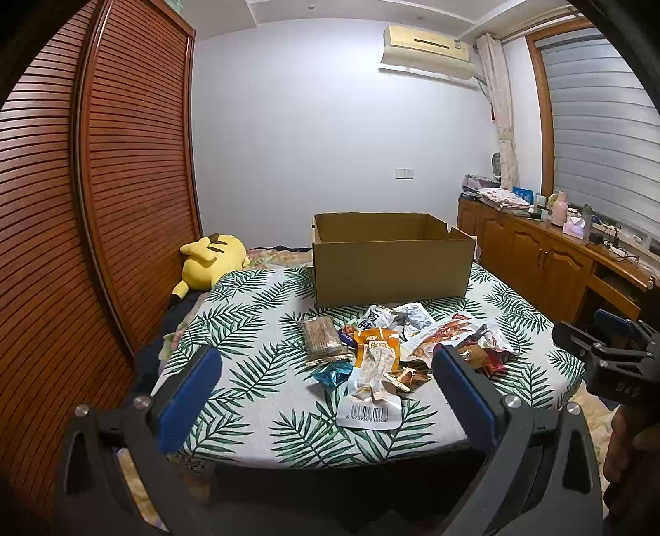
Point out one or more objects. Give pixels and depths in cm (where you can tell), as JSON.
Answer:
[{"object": "leaf-print cloth", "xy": [256, 338], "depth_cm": 37.5}, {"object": "tied-back curtain", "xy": [501, 107], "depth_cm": 145.5}, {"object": "window blind", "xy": [598, 132]}]

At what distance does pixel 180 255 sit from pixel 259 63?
1.81 m

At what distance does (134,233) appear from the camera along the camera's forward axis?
0.67m

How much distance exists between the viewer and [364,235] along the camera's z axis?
641 mm

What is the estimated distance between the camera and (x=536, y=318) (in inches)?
14.60

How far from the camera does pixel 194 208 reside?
1.13m

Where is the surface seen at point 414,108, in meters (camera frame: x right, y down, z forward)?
(0.769, -1.472, 1.810)

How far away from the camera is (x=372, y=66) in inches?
64.30

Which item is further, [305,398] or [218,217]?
[218,217]

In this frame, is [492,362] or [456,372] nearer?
[456,372]

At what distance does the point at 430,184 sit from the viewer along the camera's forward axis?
2119 millimetres

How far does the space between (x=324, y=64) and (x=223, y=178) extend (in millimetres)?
1341

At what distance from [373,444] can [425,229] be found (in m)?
0.56

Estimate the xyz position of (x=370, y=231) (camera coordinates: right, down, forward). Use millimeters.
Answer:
(109, -108, 638)

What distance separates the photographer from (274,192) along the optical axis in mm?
2065

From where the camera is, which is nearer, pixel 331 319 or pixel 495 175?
pixel 331 319

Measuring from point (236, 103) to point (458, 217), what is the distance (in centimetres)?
231.2

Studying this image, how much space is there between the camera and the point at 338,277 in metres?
0.43
